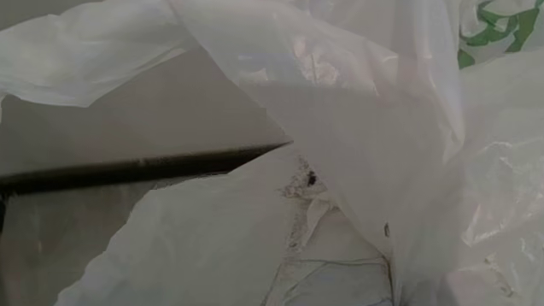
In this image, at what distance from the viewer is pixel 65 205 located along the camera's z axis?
0.865m

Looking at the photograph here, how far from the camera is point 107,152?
2.693 ft

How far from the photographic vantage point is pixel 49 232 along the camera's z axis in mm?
845

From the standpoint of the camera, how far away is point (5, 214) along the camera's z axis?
0.869 metres

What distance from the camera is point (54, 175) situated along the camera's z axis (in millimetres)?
856

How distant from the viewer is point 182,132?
78.7cm

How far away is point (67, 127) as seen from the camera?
2.496ft

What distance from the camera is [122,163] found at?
2.779 feet

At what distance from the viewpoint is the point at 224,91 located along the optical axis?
709 mm
